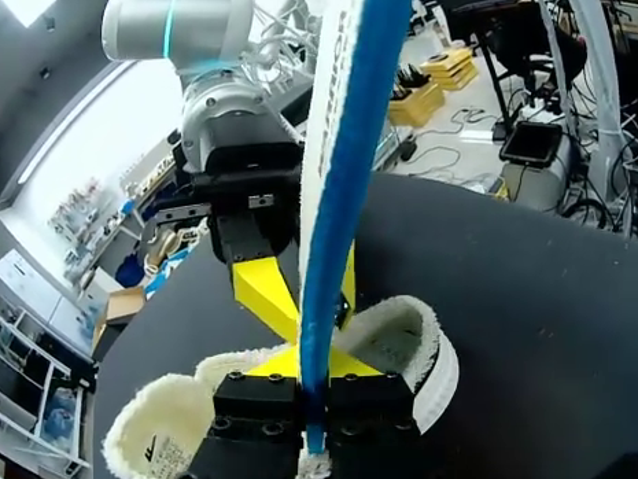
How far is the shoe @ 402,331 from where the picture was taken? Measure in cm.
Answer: The camera is 17.3 cm from the shoe @ 402,331.
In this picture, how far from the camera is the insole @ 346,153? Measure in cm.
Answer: 4.8 cm or so.
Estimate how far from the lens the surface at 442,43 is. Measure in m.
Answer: About 3.307 m from the camera.
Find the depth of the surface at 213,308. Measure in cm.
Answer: It's about 37.5 cm away.
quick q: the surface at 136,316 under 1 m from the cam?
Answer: Yes
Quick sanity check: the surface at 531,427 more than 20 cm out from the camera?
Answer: No
